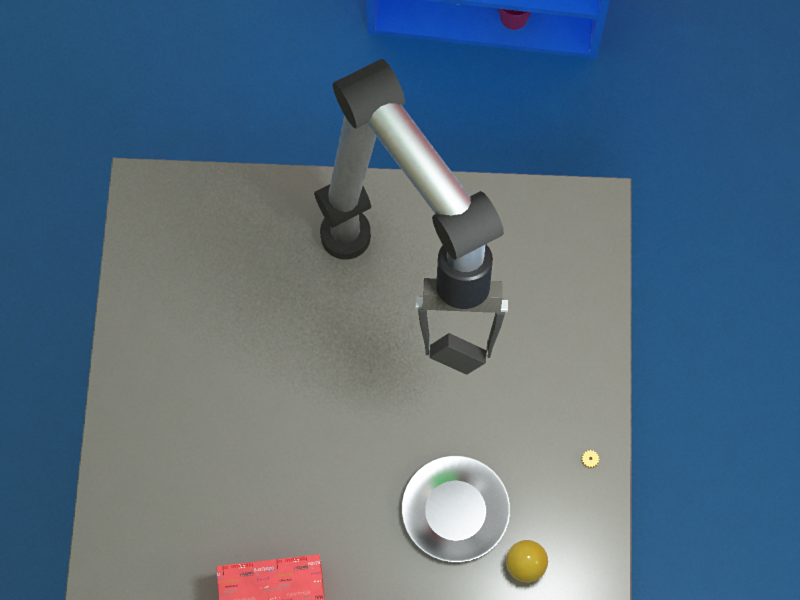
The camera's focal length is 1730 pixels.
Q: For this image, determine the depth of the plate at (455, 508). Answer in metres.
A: Around 2.81 metres.
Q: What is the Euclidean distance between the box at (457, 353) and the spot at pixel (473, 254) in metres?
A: Around 0.26 metres.
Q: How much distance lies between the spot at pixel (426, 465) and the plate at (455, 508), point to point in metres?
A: Around 0.08 metres.
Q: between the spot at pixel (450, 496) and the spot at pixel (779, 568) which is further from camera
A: The spot at pixel (779, 568).
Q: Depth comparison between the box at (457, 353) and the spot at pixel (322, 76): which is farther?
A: The spot at pixel (322, 76).
